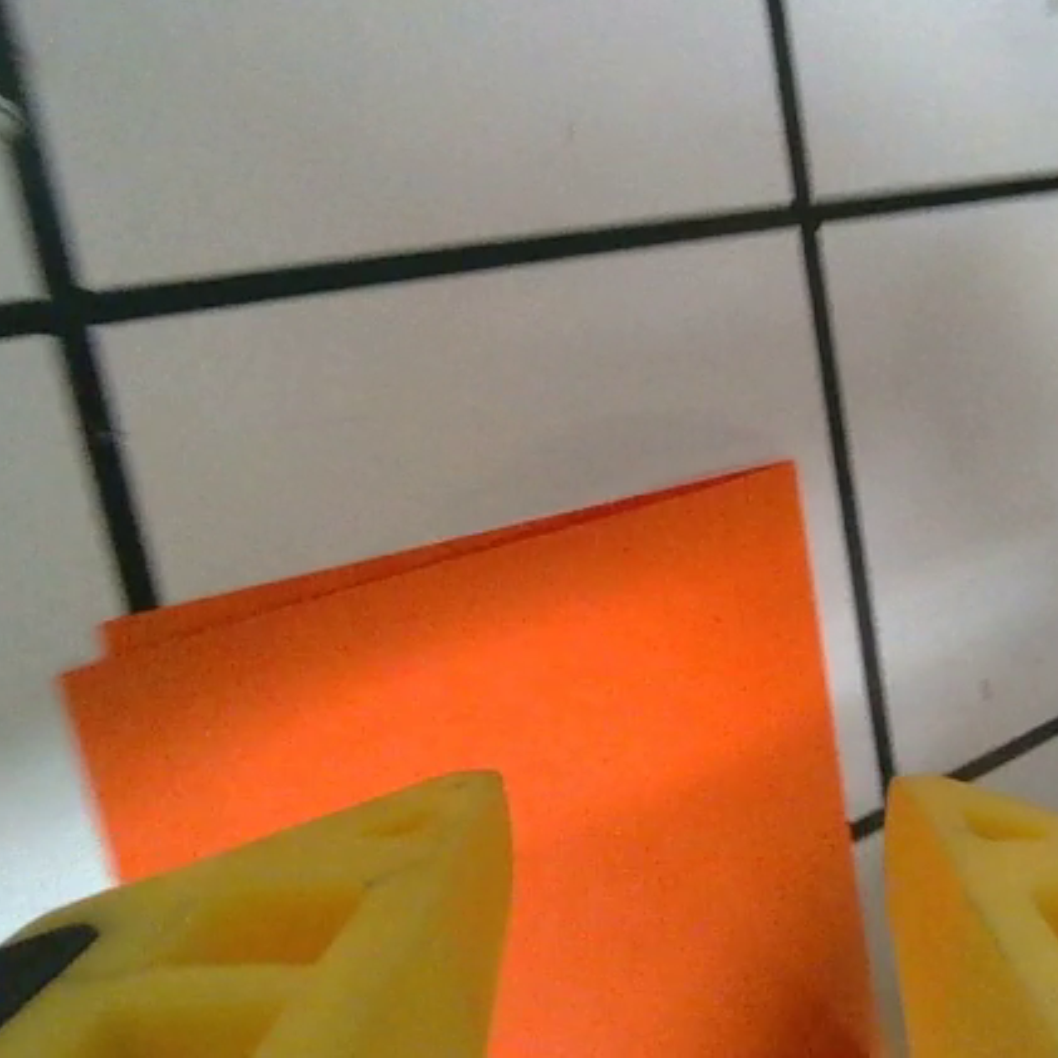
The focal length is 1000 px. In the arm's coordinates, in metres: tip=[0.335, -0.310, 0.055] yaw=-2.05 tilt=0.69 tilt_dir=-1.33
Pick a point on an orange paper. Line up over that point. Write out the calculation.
Orange paper: pixel (619, 657)
Where the gripper would land: (511, 707)
Offset right in the image ≈ 0.016 m
Offset up in the image ≈ 0.005 m
Image right, in the arm's axes = (cos(yaw), sin(yaw)) = (cos(-2.05), sin(-2.05)) = (-0.461, -0.887)
Image up, in the arm's axes = (-sin(yaw), cos(yaw)) = (0.887, -0.461)
Move = offset right × image right + offset up × image up = 0.016 × (-0.461, -0.887) + 0.005 × (0.887, -0.461) = (-0.003, -0.016) m
Goal = tip + move = (0.335, -0.310) + (-0.003, -0.016) = (0.332, -0.326) m
Length of the move = √((-0.003)² + (-0.016)²) = 0.016 m
Lined up to begin with (within 0.02 m)? 0.016 < 0.02, so yes
